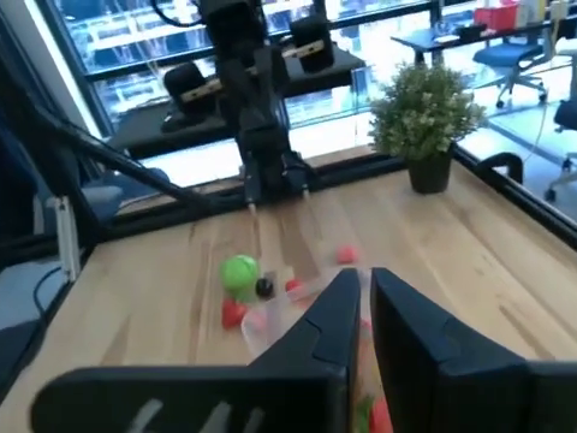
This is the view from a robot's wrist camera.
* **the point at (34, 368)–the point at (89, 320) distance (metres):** 0.083
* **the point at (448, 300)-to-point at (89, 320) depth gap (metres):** 0.133
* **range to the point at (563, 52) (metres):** 2.423
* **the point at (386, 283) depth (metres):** 0.092
